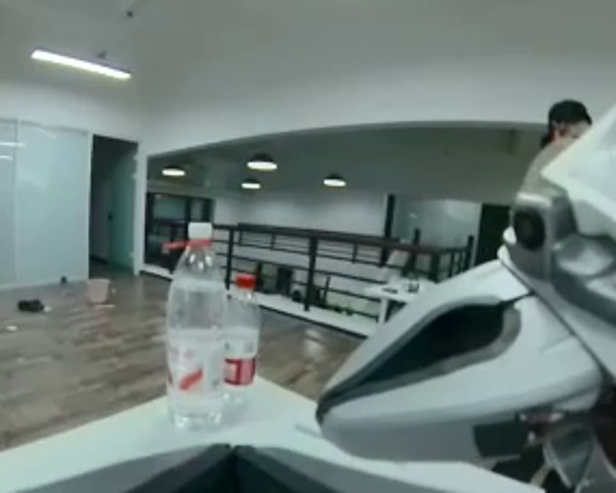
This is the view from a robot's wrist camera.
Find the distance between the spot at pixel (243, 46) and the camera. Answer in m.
3.843
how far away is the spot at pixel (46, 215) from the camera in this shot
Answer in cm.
365.2
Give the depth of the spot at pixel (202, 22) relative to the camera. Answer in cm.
376.2
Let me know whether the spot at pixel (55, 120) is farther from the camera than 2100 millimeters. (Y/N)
Y
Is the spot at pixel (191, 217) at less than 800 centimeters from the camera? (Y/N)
Y
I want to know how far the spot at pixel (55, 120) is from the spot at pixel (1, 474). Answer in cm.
511.6
